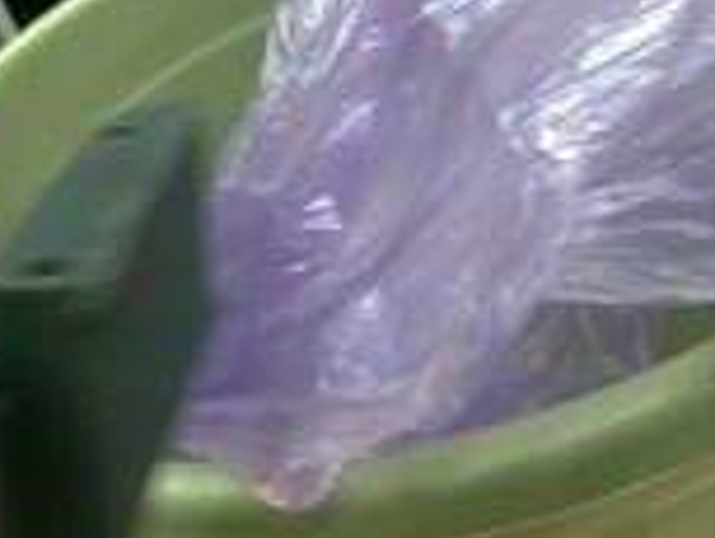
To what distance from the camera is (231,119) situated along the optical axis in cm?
29.1

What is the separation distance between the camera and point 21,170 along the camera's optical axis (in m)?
0.24

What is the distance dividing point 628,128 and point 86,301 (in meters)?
0.06

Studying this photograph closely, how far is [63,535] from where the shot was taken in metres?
0.08

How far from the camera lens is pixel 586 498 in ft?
0.38

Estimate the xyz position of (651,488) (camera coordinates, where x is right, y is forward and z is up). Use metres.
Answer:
(0.034, 0.118, -0.025)

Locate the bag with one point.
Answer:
(623, 25)

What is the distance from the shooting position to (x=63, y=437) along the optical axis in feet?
0.26

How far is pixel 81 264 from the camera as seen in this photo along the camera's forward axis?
79mm

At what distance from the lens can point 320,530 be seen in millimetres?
111

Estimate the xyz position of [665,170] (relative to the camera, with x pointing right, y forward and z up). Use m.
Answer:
(0.032, 0.103, 0.010)

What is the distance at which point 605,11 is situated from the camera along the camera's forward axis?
0.357ft
